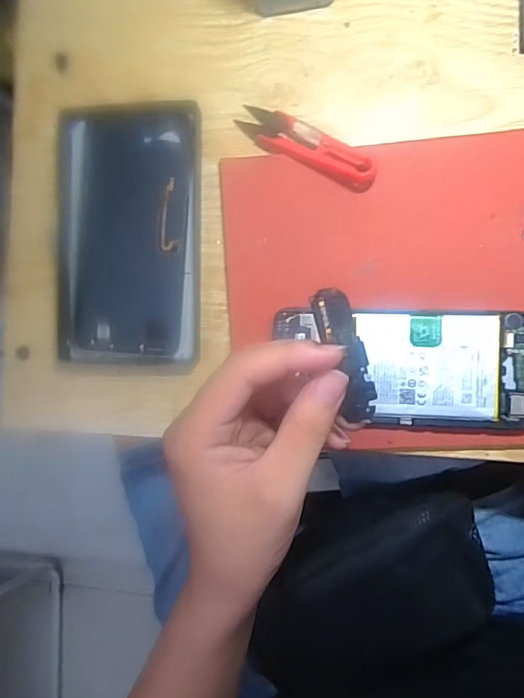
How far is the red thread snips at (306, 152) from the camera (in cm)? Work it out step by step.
Endpoints: (236, 120), (374, 181)
Actual size ~ 9.9 cm
Apparent size = sqrt((374 - 236)**2 + (181 - 120)**2) = 151 px
Focal length ~ 500 px
Distance from the camera = focal length * actual size / apparent size = 500 * 9.9 / 151 = 32.8 cm
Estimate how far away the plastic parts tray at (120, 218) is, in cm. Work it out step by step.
Endpoints: (128, 106), (128, 363)
Actual size ~ 17.8 cm
Apparent size = 363 - 106 = 257 px
Distance from the camera = focal length * actual size / apparent size = 500 * 17.8 / 257 = 34.6 cm
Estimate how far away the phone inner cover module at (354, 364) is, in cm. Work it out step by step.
Endpoints: (327, 288), (363, 422)
Actual size ~ 6.8 cm
Apparent size = sqrt((363 - 327)**2 + (422 - 288)**2) = 139 px
Distance from the camera = focal length * actual size / apparent size = 500 * 6.8 / 139 = 24.5 cm
